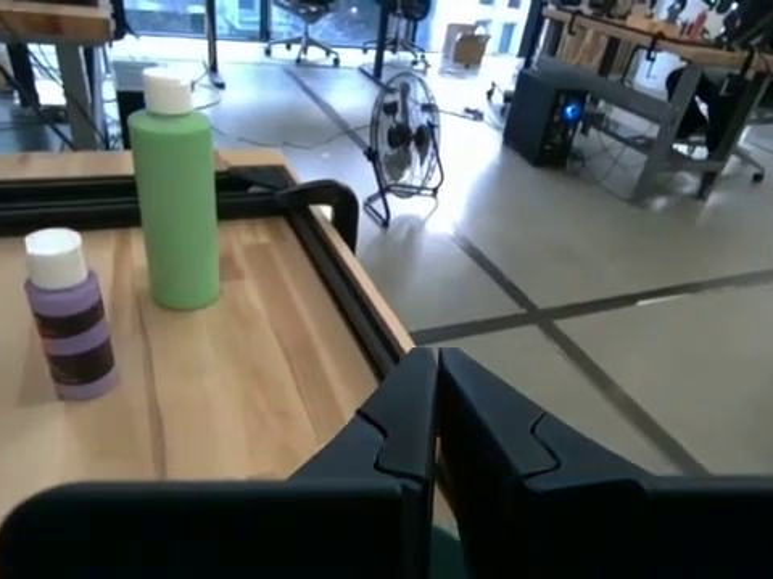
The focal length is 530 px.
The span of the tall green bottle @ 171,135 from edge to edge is 0.05 m.
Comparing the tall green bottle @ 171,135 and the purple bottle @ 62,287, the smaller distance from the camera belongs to the purple bottle.
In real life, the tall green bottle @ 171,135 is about 0.16 m long.
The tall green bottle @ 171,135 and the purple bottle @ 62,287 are 0.11 m apart.
